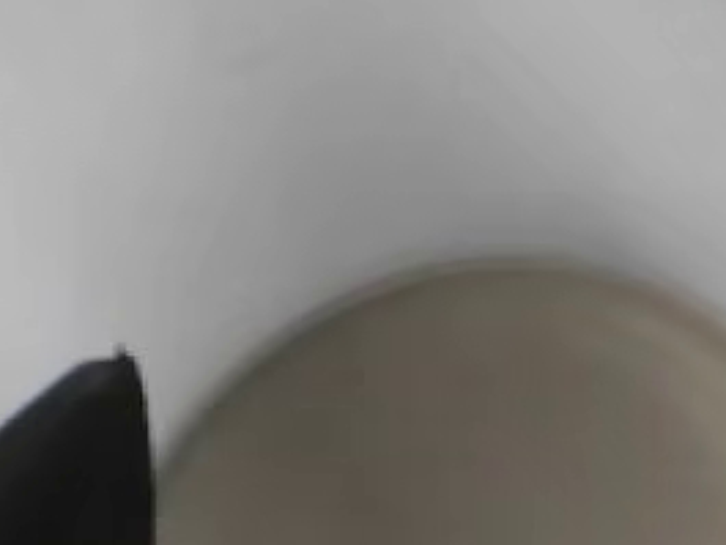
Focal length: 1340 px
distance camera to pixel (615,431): 359 millimetres.
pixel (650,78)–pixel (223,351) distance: 135 millimetres.
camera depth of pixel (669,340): 359 millimetres.
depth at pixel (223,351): 350 millimetres.
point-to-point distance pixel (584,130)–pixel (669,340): 61 millimetres.
